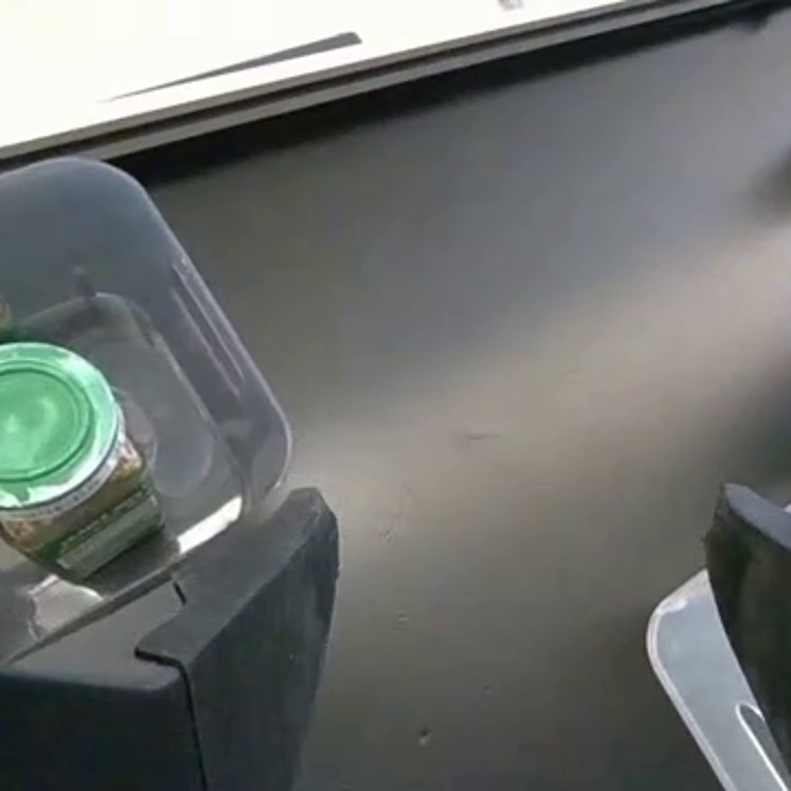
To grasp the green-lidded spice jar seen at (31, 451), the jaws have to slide left.
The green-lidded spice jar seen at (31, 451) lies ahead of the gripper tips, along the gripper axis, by 65 millimetres.
